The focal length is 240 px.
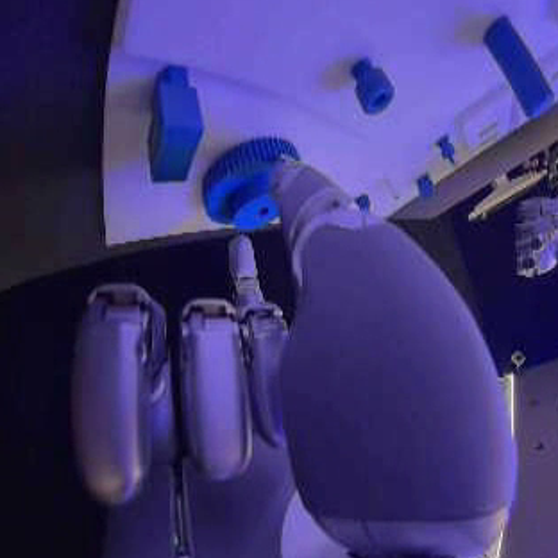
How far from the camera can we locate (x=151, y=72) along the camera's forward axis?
0.06 metres

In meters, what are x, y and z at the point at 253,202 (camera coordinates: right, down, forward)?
(-0.014, -0.032, 0.123)

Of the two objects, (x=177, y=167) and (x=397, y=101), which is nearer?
(x=177, y=167)

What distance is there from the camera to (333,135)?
0.12 meters

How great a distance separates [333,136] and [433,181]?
257mm

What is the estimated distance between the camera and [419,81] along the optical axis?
9.0 centimetres

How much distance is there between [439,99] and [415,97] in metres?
0.03

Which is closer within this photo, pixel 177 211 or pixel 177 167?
pixel 177 167

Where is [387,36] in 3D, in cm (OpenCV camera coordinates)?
(3.6, -7.0, 6.3)

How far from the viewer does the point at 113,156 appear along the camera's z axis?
8.2 cm

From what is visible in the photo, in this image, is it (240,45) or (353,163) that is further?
(353,163)

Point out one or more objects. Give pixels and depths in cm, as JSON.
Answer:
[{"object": "blue block", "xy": [174, 122], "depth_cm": 5.8}, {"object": "blue toothed wheel", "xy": [249, 179], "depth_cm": 11.8}, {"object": "small blue peg", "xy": [371, 84], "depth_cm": 6.9}]

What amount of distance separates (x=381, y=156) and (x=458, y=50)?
3.89 inches

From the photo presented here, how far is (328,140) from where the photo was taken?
0.418ft

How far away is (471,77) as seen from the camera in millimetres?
94

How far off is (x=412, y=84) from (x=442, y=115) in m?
0.07

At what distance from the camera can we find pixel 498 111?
5.34 inches

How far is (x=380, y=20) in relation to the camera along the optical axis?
0.06 meters
